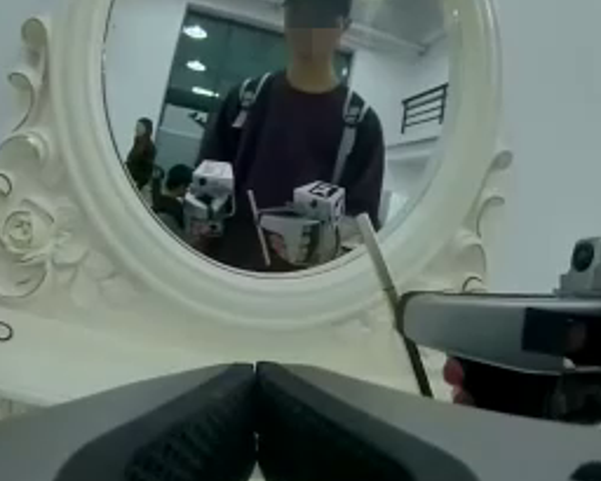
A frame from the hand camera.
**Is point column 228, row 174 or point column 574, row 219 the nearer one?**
point column 228, row 174

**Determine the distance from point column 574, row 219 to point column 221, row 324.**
56.8 cm

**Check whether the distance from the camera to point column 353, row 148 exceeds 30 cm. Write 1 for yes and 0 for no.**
1

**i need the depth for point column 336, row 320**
41.9 cm

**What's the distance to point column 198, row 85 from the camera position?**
38.9 cm

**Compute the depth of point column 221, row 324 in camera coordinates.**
38.8 cm

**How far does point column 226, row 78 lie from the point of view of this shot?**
39.9 cm

